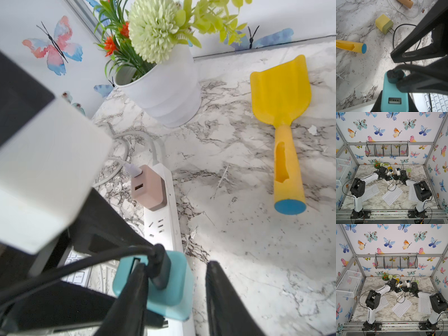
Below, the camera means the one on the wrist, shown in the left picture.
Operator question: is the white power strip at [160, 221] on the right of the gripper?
No
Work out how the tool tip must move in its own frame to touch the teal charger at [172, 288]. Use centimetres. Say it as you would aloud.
Zero centimetres to the left, one centimetre down, zero centimetres back
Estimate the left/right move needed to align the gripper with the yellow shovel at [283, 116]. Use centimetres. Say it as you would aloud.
Fourteen centimetres to the right
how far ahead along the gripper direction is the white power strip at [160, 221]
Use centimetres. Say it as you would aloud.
Twelve centimetres
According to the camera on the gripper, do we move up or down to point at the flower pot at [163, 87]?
Up
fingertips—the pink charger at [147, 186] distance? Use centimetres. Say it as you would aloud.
Thirteen centimetres
